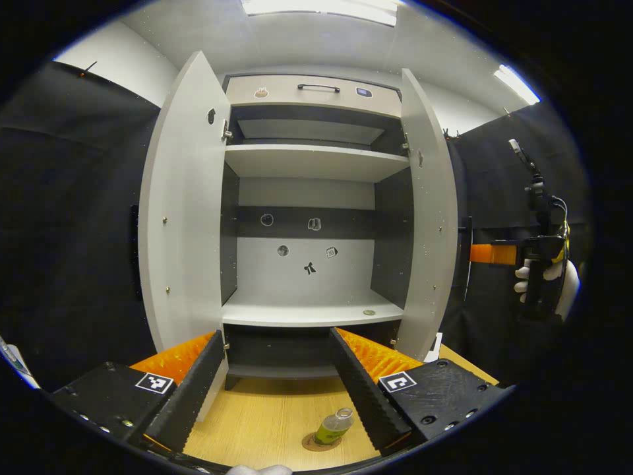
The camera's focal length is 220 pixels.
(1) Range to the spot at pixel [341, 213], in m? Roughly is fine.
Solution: 0.75m
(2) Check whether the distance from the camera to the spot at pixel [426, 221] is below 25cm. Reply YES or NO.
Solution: NO
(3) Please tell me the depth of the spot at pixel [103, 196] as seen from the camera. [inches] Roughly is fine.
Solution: 20in
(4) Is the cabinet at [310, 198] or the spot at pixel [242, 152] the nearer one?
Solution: The spot at pixel [242, 152]
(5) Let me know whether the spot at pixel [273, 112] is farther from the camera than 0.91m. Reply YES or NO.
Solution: NO
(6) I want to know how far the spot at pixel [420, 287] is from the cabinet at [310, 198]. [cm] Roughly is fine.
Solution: 48cm
